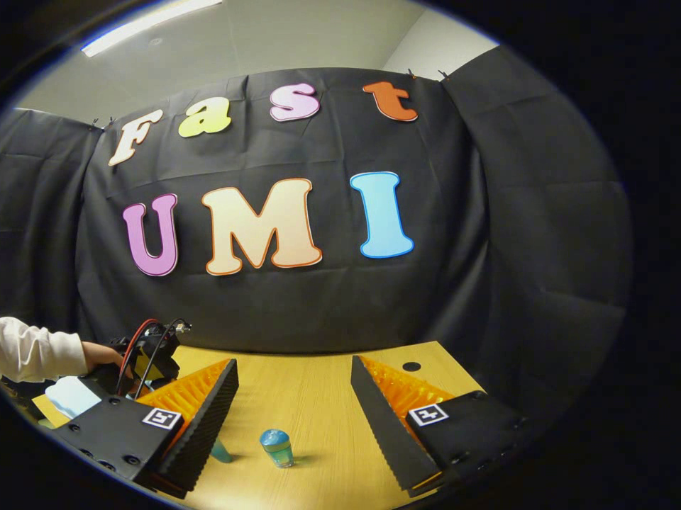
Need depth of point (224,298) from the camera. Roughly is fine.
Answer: approximately 25 in
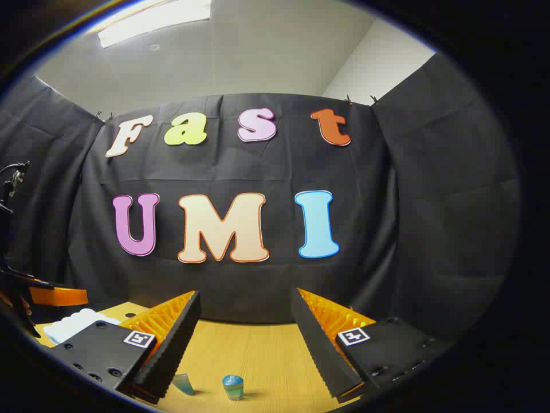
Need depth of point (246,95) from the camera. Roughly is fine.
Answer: approximately 42 in
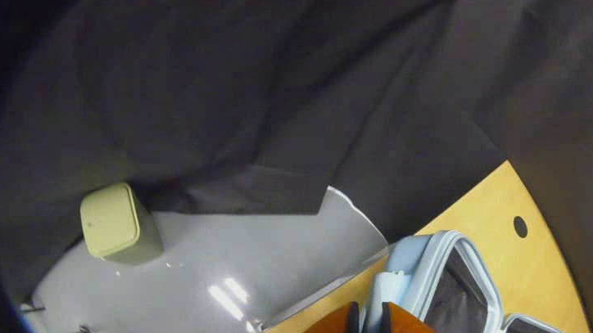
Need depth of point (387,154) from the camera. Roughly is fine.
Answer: approximately 31 in
